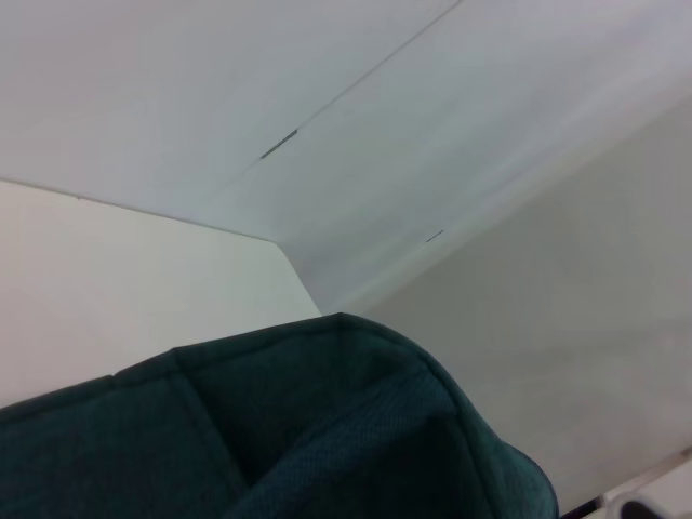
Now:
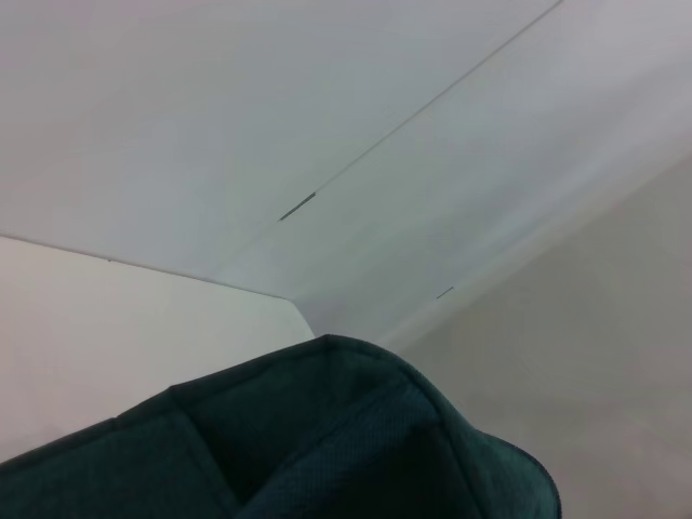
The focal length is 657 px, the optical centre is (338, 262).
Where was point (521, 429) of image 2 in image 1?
[506, 373]
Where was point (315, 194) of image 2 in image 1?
[297, 131]
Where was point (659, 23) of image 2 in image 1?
out of view
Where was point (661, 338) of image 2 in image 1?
[648, 285]
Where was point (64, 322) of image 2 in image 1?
[30, 261]
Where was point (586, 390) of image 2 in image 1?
[572, 335]
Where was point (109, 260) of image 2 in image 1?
[80, 197]
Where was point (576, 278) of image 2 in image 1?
[567, 223]
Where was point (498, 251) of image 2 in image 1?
[489, 195]
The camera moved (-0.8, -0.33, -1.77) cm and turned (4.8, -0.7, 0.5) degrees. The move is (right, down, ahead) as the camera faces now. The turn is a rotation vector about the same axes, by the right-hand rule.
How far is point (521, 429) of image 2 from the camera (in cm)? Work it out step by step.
Match in image 1: (506, 373)
Lens distortion: small
Corrected for the turn = (506, 373) rotated by (-4.8, 0.7, -0.5) degrees = (519, 429)
Disparity in x = 519 - 521 = -2 px, too small to triangulate
Estimated depth: about 156.4 cm
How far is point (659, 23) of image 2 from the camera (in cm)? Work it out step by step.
Match in image 1: out of view, so can't triangulate
Estimated depth: about 72.6 cm
